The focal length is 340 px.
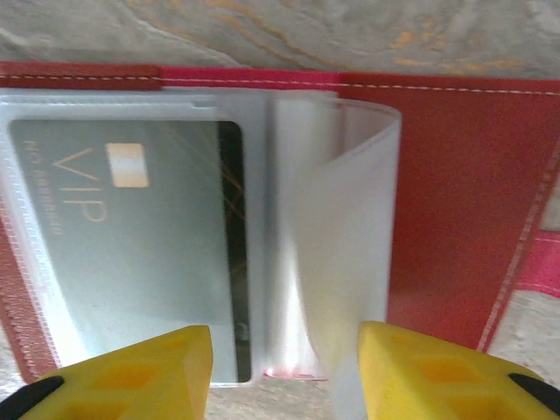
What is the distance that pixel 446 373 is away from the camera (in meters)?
0.072

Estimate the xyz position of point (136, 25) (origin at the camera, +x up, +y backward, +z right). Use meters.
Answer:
(0.043, -0.079, -0.034)

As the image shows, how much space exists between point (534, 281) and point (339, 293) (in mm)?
65

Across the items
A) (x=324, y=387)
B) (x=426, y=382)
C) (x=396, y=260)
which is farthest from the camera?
(x=324, y=387)

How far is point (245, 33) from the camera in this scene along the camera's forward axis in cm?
8.0

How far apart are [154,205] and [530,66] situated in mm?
100

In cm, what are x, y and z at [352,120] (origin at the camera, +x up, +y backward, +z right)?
(2.2, -8.3, 1.7)

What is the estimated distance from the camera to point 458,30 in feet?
0.260

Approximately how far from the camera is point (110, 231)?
3.61 inches

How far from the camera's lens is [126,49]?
0.268 ft

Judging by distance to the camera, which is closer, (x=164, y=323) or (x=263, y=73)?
(x=263, y=73)

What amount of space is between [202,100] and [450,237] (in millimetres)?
79

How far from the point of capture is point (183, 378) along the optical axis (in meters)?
0.070

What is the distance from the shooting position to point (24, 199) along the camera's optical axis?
0.089 meters

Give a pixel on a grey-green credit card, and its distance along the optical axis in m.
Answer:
(131, 254), 0.094 m

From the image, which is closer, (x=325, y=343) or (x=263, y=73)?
(x=263, y=73)

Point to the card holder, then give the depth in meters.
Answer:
(446, 192), 0.095 meters

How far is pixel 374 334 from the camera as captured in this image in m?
0.081
